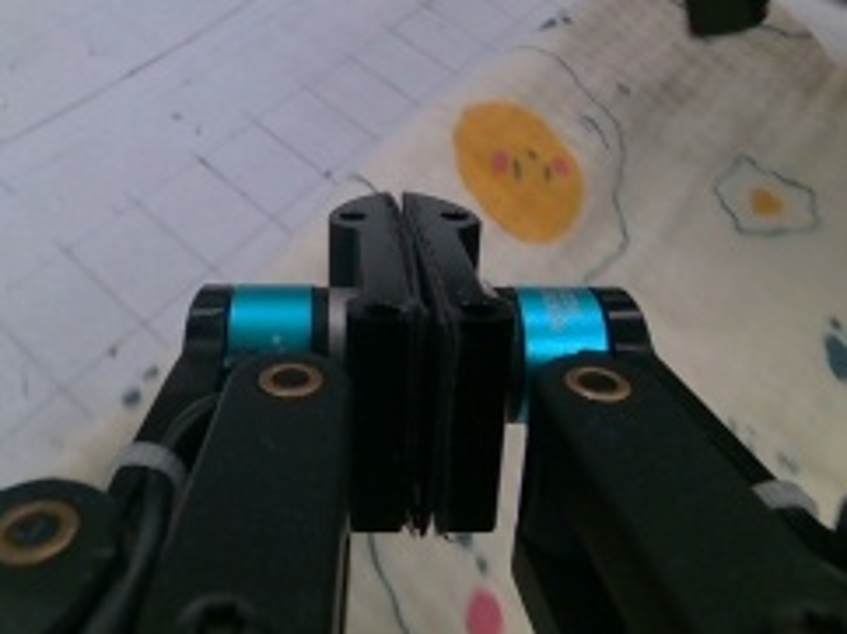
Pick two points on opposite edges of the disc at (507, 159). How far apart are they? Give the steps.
Physical size: about 4.2 cm
Edges: (462, 114), (571, 223)
Apparent size = sqrt((571 - 462)^2 + (223 - 114)^2) = 154 px
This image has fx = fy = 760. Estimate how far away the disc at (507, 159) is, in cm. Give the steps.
Distance = focal length * physical size / apparent size = 760 * 4.2 / 154 = 20.7 cm
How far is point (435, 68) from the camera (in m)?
0.22
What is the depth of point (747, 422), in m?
0.17
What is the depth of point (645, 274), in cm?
18.6
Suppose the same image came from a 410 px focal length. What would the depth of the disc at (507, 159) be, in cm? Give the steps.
Distance = focal length * physical size / apparent size = 410 * 4.2 / 154 = 11.2 cm
